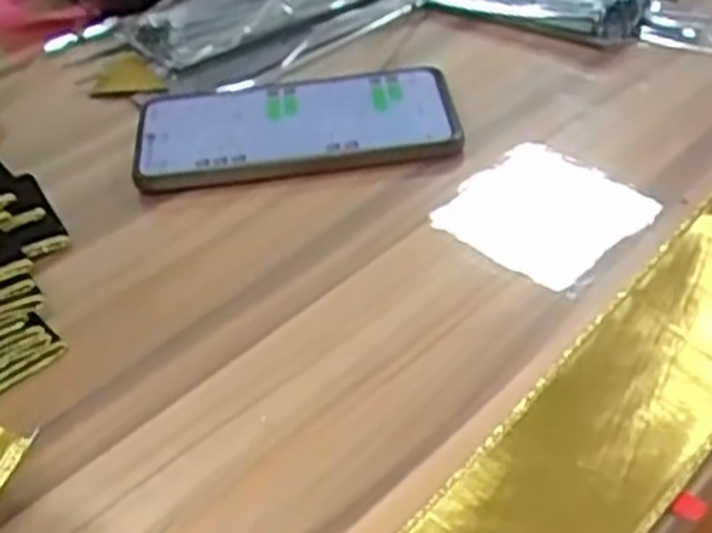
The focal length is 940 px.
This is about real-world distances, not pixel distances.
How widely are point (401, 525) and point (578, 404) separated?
0.251 feet

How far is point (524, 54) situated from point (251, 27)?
0.556ft

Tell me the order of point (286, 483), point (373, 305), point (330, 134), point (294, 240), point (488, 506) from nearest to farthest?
point (488, 506) → point (286, 483) → point (373, 305) → point (294, 240) → point (330, 134)

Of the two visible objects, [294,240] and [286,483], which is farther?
[294,240]

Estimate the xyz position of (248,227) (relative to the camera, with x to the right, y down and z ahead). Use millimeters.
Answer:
(-51, -19, 454)

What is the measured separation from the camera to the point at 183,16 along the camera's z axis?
1.984ft

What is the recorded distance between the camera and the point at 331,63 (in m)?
0.59

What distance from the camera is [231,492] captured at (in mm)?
338

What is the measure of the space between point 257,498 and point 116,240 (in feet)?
0.56

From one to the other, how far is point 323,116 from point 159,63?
14.1cm

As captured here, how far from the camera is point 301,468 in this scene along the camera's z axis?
34.4cm

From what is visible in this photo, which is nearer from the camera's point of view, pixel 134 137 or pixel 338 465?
pixel 338 465

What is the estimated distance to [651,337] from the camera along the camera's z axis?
348 mm

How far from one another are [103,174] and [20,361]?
125 mm

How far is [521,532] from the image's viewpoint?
30.4 centimetres

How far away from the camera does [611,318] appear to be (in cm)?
35.7

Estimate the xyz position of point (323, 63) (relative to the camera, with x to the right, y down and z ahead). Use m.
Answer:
(-0.021, -0.128, 0.594)

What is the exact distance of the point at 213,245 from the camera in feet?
1.47

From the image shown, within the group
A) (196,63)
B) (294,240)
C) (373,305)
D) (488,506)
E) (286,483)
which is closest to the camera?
(488,506)

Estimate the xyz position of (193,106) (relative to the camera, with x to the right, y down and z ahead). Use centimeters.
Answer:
(-9.0, -8.9, 52.6)

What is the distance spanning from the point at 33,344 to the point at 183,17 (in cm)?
28.4

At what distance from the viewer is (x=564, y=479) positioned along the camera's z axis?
1.042 ft

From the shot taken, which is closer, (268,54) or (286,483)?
(286,483)
